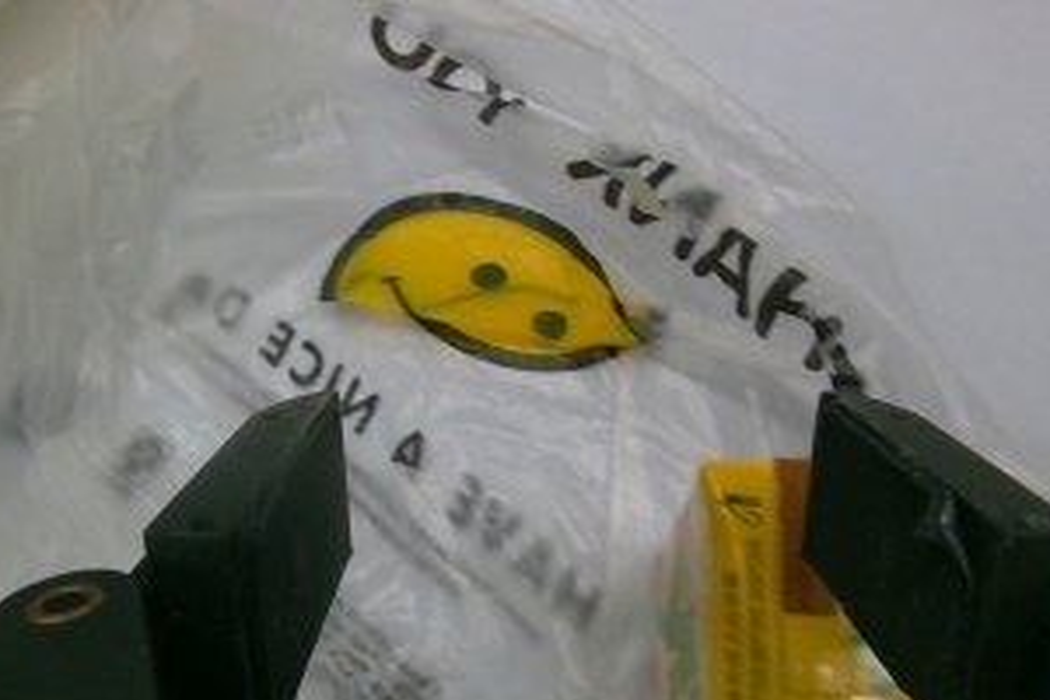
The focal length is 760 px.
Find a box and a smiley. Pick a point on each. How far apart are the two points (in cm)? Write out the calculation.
Box: at (789, 684), depth ≈ 11.0 cm
Smiley: at (484, 306), depth ≈ 25.0 cm
Gap in the image plane ≈ 9.2 cm
Depth gap = 25.0 − 11.0 = 14.0 cm
Straight-line distance = √(gap in the image plane² + depth gap²) = √(9.2² + 14.0²) = 16.8 cm
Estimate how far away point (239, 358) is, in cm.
25.4
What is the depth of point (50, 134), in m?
0.224
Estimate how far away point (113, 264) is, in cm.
24.9
